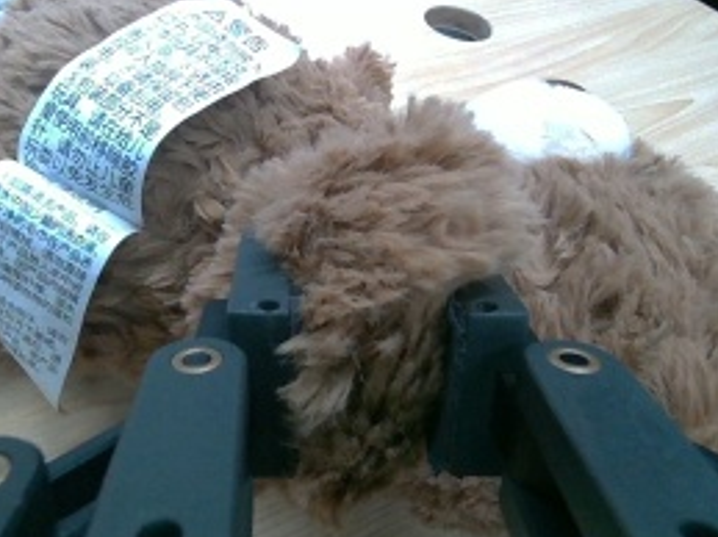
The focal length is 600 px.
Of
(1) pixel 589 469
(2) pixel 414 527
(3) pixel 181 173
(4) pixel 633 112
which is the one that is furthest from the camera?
(4) pixel 633 112

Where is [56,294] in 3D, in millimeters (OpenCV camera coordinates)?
(-73, 6, 140)

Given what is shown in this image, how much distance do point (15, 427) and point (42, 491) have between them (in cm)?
15.5

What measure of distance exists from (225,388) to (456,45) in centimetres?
38.9

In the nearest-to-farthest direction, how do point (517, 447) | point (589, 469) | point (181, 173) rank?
point (589, 469) < point (517, 447) < point (181, 173)

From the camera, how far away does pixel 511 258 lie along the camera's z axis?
9.8 centimetres

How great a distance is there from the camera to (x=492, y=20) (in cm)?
44.7

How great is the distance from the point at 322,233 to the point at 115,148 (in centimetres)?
7.4

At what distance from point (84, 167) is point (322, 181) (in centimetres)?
8.0

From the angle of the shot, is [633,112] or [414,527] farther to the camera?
[633,112]

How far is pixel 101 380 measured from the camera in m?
0.20

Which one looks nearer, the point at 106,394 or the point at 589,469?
the point at 589,469

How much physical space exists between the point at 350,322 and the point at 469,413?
0.02 m

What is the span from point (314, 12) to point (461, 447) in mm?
382

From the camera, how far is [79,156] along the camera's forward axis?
0.484 ft

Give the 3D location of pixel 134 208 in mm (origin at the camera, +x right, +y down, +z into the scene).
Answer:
(-54, -14, 142)

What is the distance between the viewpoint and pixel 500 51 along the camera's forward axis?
419 mm

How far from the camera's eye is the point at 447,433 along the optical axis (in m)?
0.09

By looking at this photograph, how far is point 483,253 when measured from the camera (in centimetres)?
9.5

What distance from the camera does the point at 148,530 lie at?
0.05 metres

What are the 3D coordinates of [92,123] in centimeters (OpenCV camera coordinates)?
(-6.7, -3.6, 14.6)

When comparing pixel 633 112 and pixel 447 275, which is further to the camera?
pixel 633 112

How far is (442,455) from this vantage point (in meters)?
0.09
